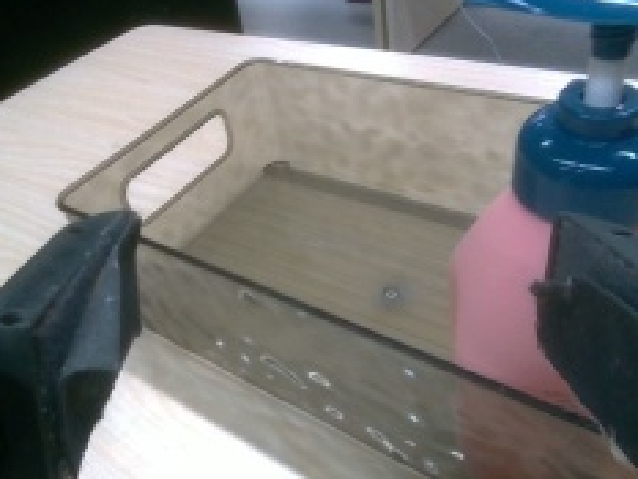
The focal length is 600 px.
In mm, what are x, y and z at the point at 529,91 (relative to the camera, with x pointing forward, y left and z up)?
(432, -151, 107)

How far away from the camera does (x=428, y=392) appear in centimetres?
18.8

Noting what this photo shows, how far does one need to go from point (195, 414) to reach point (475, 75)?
33.7 cm

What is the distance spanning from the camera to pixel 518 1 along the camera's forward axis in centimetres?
13.3

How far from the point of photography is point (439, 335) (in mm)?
281

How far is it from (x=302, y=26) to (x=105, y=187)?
217.9 centimetres

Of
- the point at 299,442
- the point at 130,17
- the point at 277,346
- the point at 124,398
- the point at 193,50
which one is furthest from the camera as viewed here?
the point at 130,17

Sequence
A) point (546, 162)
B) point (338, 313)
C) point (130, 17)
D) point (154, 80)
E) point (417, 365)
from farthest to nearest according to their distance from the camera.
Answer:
point (130, 17)
point (154, 80)
point (338, 313)
point (417, 365)
point (546, 162)

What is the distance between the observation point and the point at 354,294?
1.002ft

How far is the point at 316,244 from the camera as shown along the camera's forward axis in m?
0.34

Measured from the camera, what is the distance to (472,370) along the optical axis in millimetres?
177

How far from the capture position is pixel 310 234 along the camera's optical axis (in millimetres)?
344

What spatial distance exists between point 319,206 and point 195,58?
0.28m

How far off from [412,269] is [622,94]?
0.18 metres

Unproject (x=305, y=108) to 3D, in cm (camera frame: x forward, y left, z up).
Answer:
(35.7, 0.9, 8.0)

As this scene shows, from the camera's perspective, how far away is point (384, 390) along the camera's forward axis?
0.20m

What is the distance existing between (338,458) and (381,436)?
23mm

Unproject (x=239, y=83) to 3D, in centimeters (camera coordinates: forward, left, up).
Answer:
(35.0, 4.8, 9.4)

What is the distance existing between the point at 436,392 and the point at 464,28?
6.993 feet

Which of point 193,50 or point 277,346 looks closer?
point 277,346

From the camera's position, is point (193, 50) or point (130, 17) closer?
point (193, 50)

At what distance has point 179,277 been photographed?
0.24m

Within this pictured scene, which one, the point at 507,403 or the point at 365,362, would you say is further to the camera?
the point at 365,362
